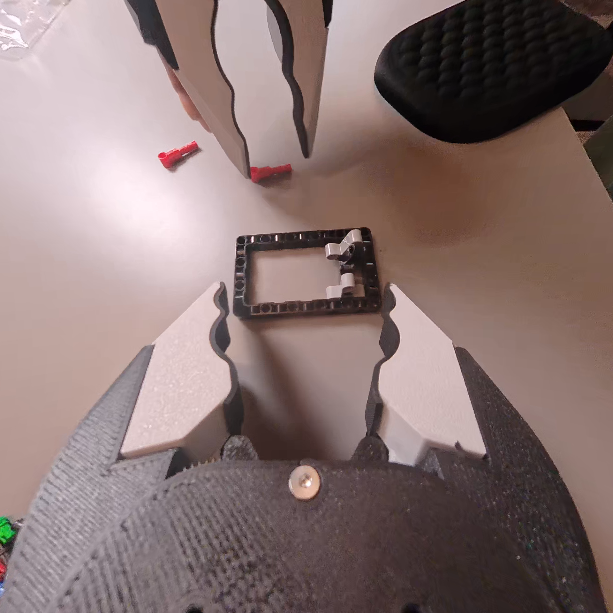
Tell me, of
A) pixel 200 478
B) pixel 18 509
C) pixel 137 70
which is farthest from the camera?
pixel 137 70

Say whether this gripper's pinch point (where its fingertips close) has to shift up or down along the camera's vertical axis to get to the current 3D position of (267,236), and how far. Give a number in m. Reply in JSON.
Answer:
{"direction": "up", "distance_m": 0.032}

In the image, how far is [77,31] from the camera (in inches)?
10.53

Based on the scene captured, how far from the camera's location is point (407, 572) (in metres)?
0.04

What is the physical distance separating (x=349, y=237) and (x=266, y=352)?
3.32 inches

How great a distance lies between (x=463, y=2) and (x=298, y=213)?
247 mm

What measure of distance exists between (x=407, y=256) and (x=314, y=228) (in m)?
0.07

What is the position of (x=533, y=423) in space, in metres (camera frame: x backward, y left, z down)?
(-0.134, -0.119, 0.061)

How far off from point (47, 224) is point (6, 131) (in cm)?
12.0

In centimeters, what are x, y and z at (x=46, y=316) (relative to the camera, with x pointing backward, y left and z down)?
(-16.5, 16.7, 0.6)

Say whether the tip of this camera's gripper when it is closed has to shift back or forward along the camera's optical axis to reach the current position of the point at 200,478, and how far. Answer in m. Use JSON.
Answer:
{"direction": "back", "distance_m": 0.102}

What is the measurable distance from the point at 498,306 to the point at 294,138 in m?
0.19

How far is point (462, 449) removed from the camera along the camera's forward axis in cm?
6.0

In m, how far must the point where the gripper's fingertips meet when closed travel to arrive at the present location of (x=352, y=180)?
0.10

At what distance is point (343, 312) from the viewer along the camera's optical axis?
15.5 cm

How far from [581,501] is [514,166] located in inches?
8.16

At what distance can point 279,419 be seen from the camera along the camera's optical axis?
0.458 ft

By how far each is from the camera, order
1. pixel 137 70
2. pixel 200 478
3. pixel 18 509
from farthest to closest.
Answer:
pixel 137 70
pixel 18 509
pixel 200 478

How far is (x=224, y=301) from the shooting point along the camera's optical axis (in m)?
0.13

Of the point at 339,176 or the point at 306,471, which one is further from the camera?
the point at 339,176

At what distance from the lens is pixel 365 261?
163mm

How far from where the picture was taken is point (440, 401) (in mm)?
71

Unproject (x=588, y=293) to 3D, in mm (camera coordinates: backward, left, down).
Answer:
(-155, -171, -8)

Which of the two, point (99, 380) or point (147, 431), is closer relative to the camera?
point (147, 431)

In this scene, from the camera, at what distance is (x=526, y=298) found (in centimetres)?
15.6

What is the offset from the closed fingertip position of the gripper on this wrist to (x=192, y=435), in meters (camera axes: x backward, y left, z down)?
(0.091, 0.028, 0.045)

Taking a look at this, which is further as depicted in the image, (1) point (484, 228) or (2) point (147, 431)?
(1) point (484, 228)
